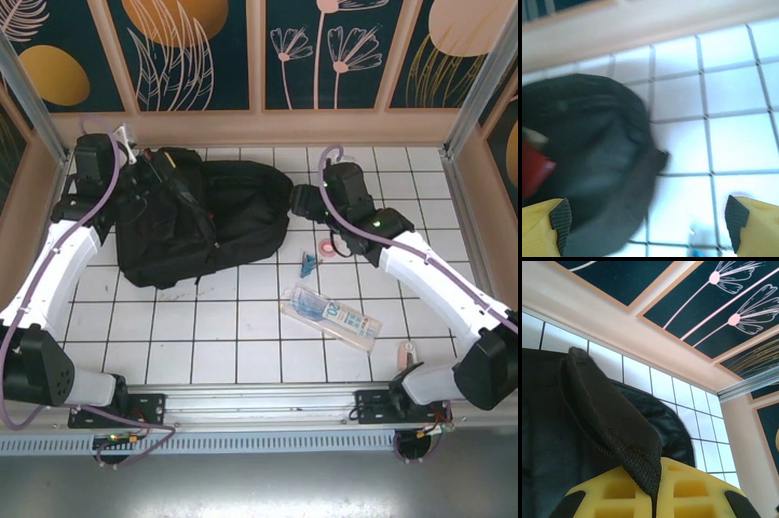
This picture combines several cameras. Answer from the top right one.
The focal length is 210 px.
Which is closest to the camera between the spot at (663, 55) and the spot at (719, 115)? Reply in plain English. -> the spot at (719, 115)
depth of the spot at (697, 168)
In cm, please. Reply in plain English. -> I'd say 33.8 centimeters.
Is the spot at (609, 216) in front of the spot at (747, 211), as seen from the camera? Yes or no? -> No.
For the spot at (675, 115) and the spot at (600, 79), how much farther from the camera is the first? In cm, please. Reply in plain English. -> by 6.6 centimeters
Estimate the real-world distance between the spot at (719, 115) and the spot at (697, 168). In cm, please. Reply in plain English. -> That's roughly 10.1 centimeters.
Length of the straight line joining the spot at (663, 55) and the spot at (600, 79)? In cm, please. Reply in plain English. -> Roughly 19.5 centimeters.
